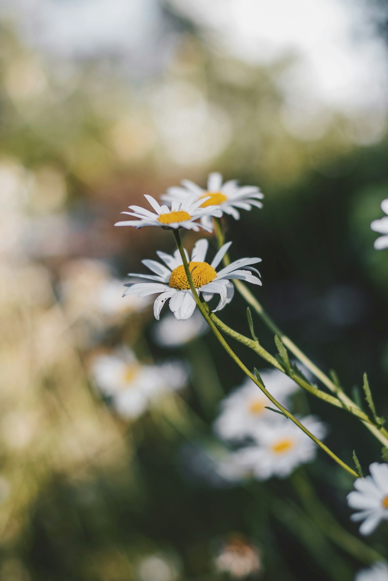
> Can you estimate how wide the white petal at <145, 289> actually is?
about 0.5 centimetres
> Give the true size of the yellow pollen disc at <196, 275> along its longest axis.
about 1.8 centimetres
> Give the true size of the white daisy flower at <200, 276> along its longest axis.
about 5.2 centimetres
